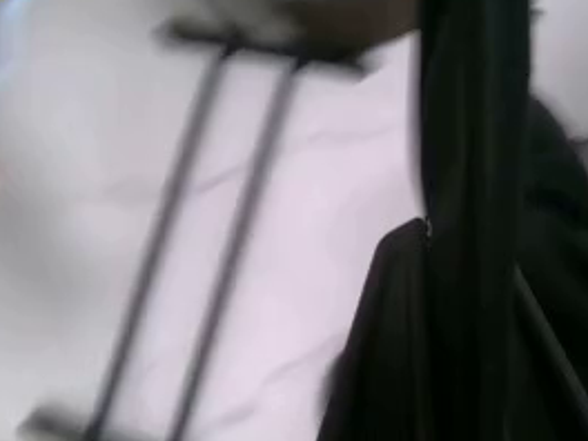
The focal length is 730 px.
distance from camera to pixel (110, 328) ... 4.1 feet
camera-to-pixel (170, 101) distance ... 4.4 feet
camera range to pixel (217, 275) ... 4.0 feet
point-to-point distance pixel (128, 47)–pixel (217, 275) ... 1.6 feet
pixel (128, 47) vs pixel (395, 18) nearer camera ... pixel (395, 18)
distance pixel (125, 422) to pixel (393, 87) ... 2.3 feet
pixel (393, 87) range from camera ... 4.0 feet
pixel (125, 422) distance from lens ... 3.9 feet
